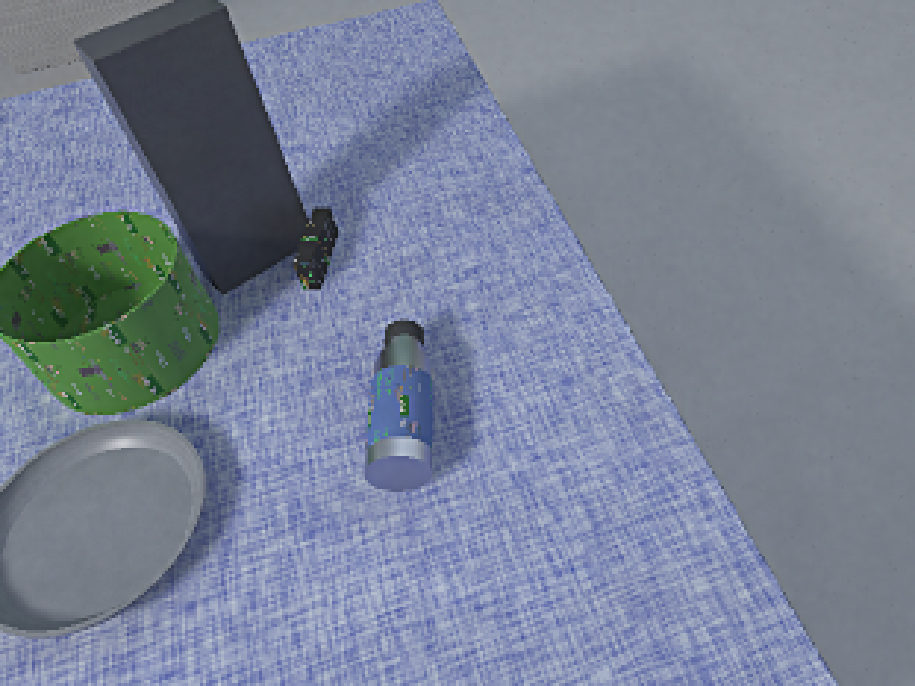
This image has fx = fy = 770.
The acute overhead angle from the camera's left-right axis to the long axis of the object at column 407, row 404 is 89 deg.
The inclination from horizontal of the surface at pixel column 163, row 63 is 90 deg.
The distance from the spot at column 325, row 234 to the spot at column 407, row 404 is 22.4 centimeters.
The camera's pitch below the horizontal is 50 deg.
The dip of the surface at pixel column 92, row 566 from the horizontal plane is 0 deg.
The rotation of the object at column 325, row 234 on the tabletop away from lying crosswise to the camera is 83 deg.
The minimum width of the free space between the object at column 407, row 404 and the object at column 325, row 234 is 10.3 centimeters.
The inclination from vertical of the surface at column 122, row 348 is 0 deg.
